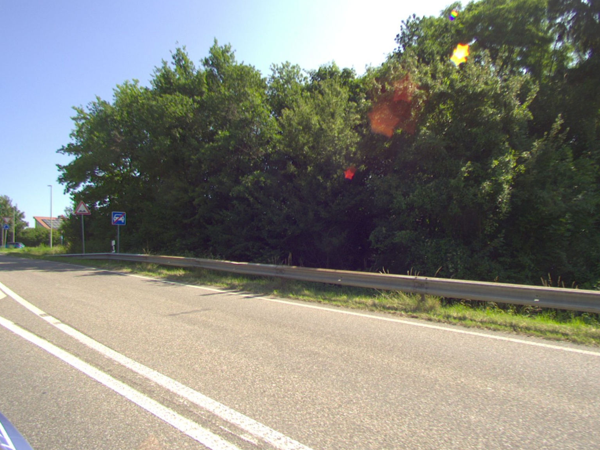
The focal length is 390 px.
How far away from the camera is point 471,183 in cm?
1223

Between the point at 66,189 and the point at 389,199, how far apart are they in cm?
2810

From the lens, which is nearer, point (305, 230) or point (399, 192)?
point (399, 192)

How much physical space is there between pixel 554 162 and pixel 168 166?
18.9 meters

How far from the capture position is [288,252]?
54.6ft

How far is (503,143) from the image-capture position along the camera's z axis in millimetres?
12500

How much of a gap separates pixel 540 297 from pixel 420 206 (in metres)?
6.40

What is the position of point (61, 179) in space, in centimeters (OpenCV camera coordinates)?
(-1865, -342, 3093)

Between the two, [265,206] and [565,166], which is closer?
[565,166]

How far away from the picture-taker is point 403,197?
12461 millimetres

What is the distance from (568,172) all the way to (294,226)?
9819 mm

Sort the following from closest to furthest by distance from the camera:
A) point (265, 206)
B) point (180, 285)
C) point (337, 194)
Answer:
1. point (180, 285)
2. point (337, 194)
3. point (265, 206)

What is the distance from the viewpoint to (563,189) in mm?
12397

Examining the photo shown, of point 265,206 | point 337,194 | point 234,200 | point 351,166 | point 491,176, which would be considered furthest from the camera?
point 234,200

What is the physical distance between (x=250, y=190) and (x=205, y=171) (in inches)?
151

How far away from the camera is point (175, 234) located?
21.3 metres

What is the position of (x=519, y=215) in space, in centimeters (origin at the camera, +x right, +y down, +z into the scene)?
(763, -32, 1347)

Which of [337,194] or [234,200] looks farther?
[234,200]

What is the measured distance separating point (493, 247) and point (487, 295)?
7.62 meters

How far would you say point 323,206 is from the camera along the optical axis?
1524 centimetres

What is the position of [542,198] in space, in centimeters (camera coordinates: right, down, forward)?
(747, -79, 1191)

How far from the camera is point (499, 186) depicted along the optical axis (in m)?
11.1

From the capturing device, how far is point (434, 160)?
13022 mm
